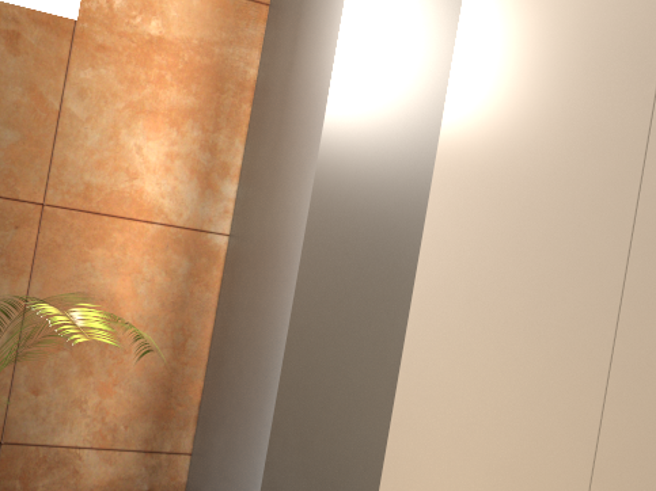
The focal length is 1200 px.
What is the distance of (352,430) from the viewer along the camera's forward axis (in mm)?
3923

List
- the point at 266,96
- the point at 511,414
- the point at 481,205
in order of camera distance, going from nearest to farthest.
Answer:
the point at 511,414 < the point at 481,205 < the point at 266,96

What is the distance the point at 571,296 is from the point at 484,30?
0.86 metres

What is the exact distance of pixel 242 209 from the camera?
4.90 meters

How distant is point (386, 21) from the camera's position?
404cm

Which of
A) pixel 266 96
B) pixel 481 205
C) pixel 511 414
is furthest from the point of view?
pixel 266 96

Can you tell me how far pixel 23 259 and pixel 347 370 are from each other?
138 cm

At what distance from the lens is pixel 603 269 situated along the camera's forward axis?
289 cm

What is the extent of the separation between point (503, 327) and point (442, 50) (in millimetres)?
1082

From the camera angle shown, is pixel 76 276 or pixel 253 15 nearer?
pixel 76 276

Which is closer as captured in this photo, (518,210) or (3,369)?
(518,210)

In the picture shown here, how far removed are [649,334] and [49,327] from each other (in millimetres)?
2581

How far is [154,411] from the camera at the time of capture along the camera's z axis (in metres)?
4.87

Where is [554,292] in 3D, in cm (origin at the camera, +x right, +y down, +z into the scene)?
(56, 12, 302)

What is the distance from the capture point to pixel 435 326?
11.1ft

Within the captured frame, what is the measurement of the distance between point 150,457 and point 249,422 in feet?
1.73

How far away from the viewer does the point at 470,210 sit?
3337mm

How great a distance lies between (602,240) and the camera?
2.91m

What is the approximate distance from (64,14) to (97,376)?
4.68 feet

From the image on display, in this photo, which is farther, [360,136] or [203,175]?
[203,175]

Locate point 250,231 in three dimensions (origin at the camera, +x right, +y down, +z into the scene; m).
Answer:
(-0.31, -0.06, 4.82)

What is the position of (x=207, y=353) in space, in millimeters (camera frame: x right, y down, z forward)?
(-499, 445, 4971)

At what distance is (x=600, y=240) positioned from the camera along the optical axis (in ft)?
9.54
